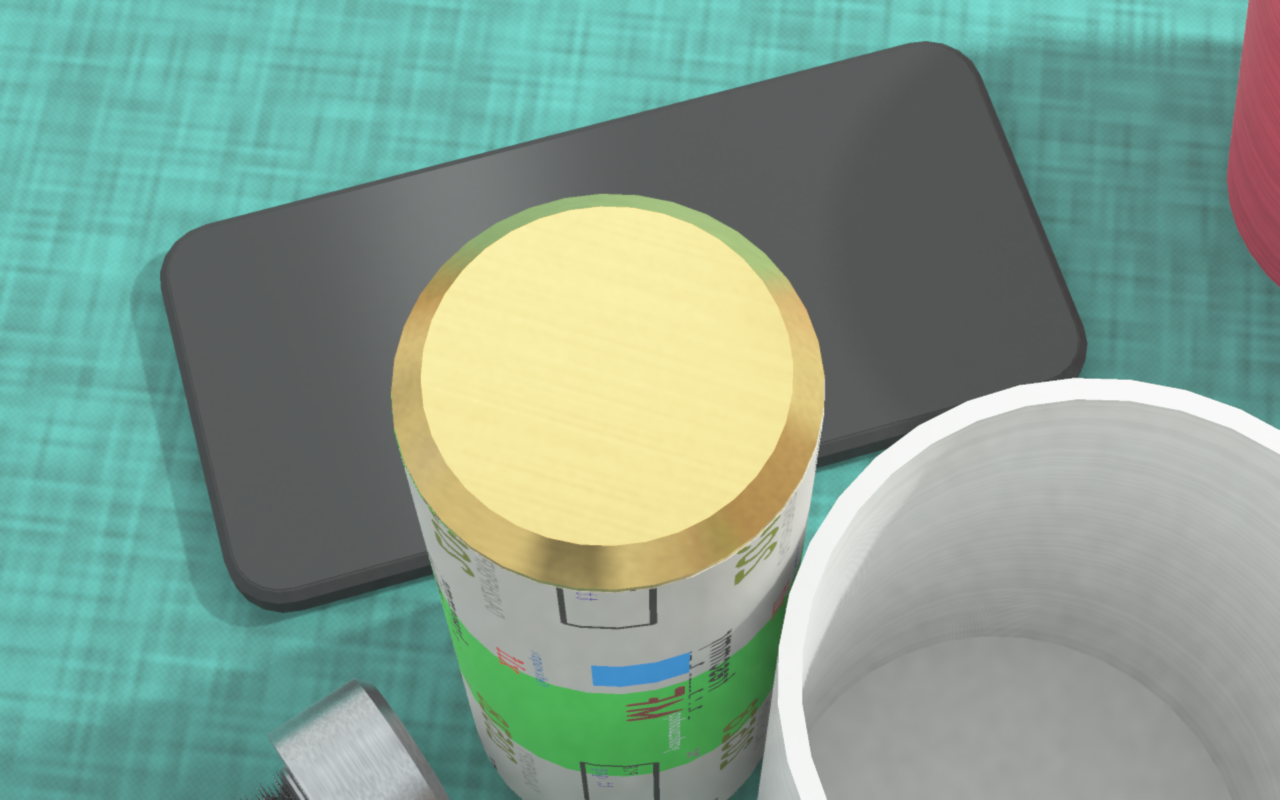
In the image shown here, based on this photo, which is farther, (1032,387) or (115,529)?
(115,529)

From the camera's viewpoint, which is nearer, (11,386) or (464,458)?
(464,458)

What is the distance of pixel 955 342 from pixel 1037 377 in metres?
0.02

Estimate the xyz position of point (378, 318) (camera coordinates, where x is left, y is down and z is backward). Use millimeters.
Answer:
(48, -15, -424)

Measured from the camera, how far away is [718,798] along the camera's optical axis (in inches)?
15.15

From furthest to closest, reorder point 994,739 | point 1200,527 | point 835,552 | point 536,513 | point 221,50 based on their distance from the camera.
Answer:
point 221,50
point 994,739
point 1200,527
point 835,552
point 536,513

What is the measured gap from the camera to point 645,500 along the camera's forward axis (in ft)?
0.90

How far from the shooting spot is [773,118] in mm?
440

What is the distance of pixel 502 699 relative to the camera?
335 millimetres

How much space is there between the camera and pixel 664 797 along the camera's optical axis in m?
0.37

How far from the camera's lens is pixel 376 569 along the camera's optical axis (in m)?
0.40

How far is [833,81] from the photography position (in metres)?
0.44

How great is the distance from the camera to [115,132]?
449 millimetres

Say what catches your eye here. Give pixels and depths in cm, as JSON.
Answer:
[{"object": "can", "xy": [613, 490], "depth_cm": 27.4}]

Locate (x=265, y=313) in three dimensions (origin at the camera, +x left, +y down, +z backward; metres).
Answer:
(0.068, -0.016, -0.424)

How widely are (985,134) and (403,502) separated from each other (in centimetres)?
13.0

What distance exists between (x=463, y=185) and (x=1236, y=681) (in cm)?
16.7

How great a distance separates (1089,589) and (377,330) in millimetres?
136
